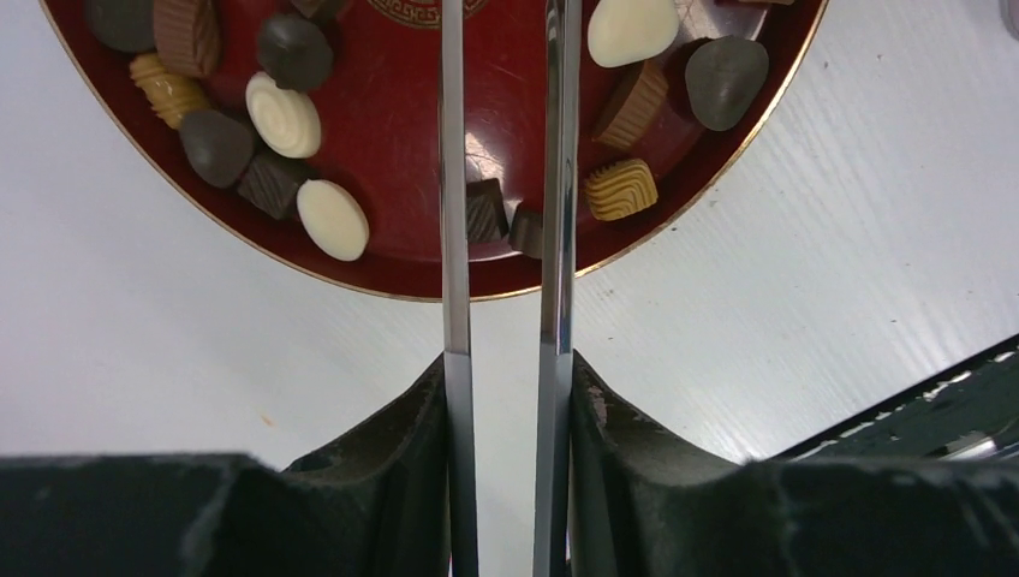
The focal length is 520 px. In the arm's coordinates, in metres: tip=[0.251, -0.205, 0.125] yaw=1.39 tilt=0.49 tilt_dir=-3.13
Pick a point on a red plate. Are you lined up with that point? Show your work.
Red plate: at (376, 101)
Going straight down, the gripper lands at: (532, 254)
Offset right in the image ≈ -0.072 m
Offset up in the image ≈ 0.063 m
Image right, in the arm's axes = (cos(yaw), sin(yaw)) = (cos(1.39), sin(1.39)) = (0.180, 0.984)
Image up, in the arm's axes = (-sin(yaw), cos(yaw)) = (-0.984, 0.180)
Move = offset right · image right + offset up · image up = -0.072 · (0.180, 0.984) + 0.063 · (-0.984, 0.180) = (-0.075, -0.060) m
New position = tip + move = (0.251, -0.205) + (-0.075, -0.060) = (0.176, -0.265) m
Length of the move = √((-0.075)² + (-0.060)²) = 0.096 m
Lined up (within 0.02 m)? 0.096 ≥ 0.02, so no
